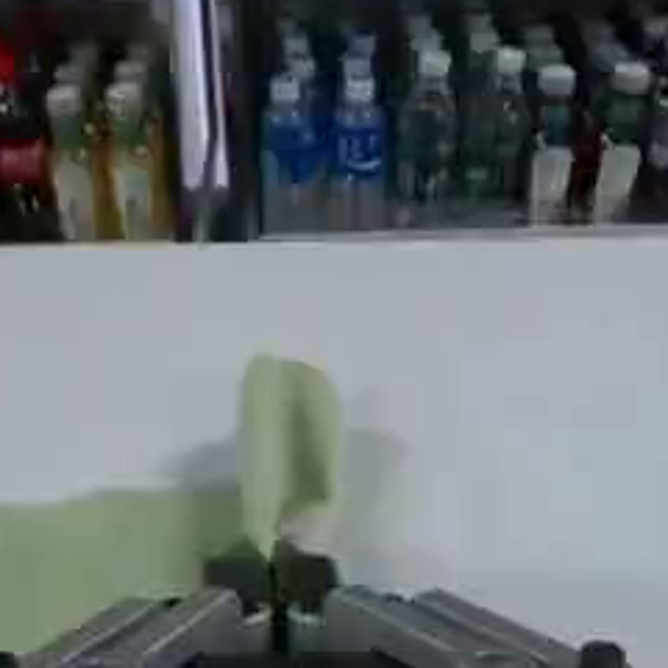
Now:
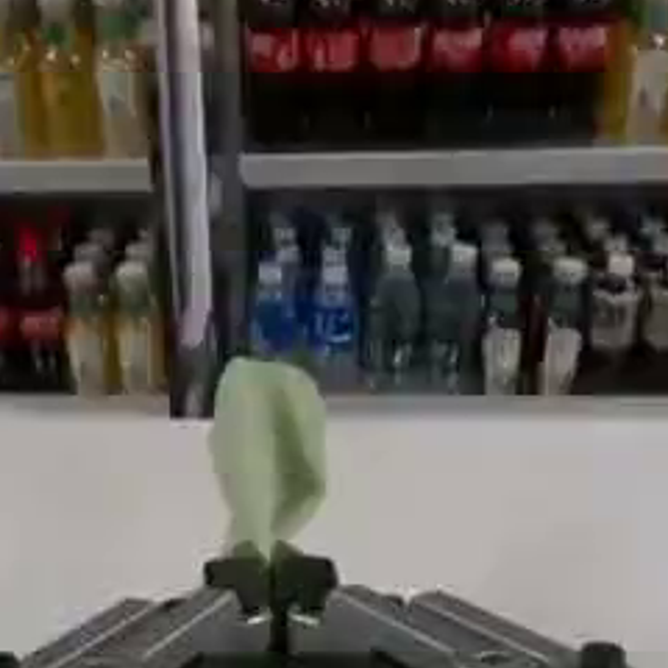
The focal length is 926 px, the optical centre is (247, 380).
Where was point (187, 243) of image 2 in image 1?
[192, 52]
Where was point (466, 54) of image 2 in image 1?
out of view
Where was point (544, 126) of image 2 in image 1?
out of view
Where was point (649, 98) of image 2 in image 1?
out of view
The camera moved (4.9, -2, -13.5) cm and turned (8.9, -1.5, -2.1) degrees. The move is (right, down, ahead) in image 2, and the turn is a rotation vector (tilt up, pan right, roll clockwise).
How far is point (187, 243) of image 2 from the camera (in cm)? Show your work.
Match in image 1: (192, 52)
Lens distortion: small
Corrected for the turn = (192, 52) rotated by (-8.9, 1.5, 2.1) degrees = (227, 206)
Parallax in x = 227 - 187 = 40 px
Pixels from centre = 227 - 247 = -20 px
Depth = (focal length * move right - pixels from centre * move ahead) / parallax = (926 * 4.9 - (-20) * (-13.5)) / 40 = (4537.4 - 270) / 40 = 4267.4 / 40 = 106.7 cm
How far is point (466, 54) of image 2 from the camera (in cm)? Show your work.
Match in image 1: out of view, so can't triangulate
Depth ~ 107.2 cm
